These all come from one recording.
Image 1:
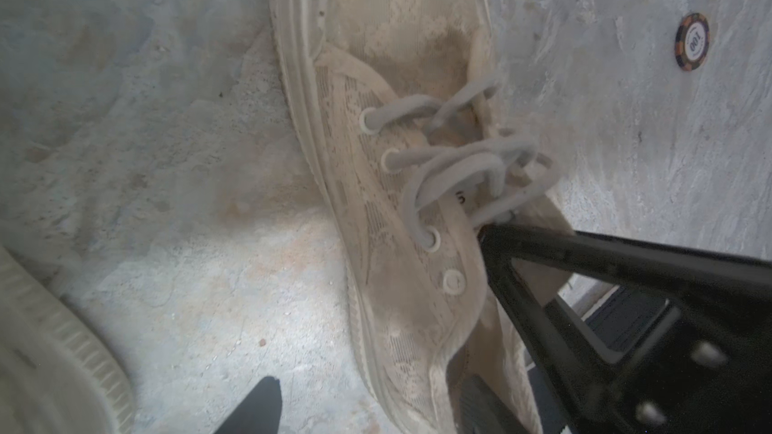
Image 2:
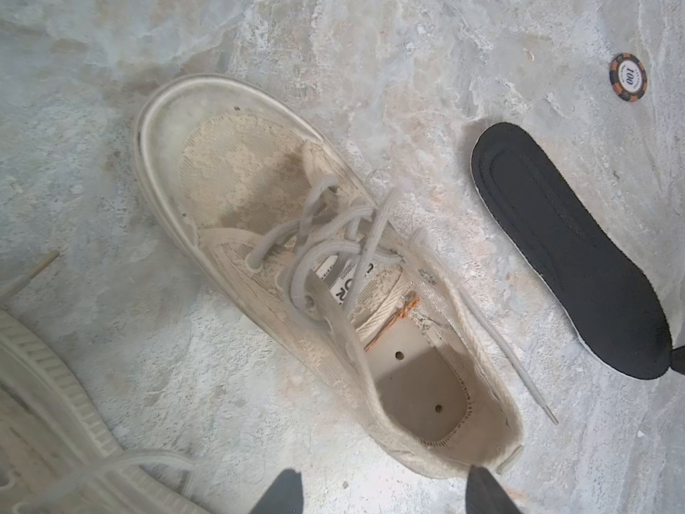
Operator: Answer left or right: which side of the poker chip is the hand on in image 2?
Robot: Left.
